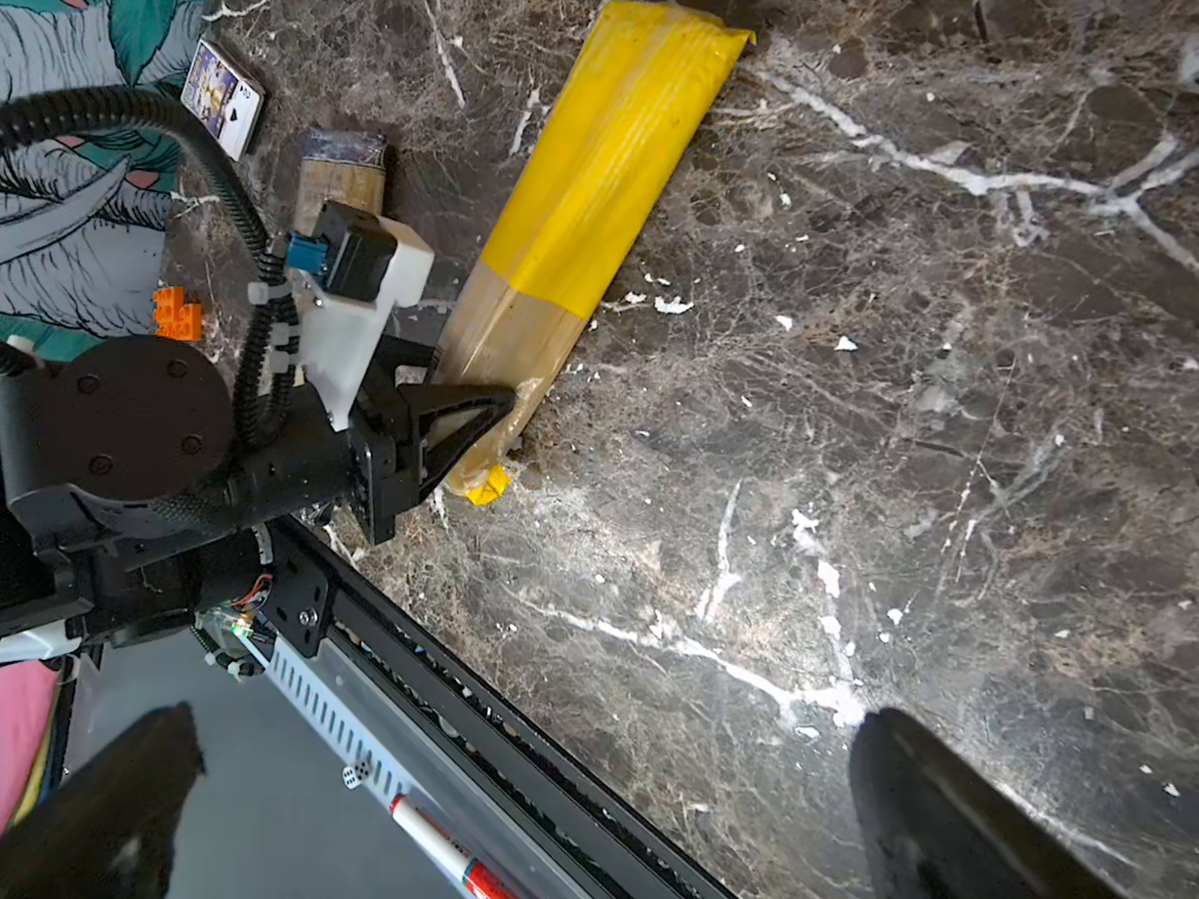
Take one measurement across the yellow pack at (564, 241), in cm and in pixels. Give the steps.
Actual size ≈ 7.1 cm
Endpoints: (503, 208), (618, 270)
Apparent size = √((618 - 503)² + (270 - 208)²) = 131 px
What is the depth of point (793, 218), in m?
0.311
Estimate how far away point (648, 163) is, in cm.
32.2
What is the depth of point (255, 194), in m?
0.574
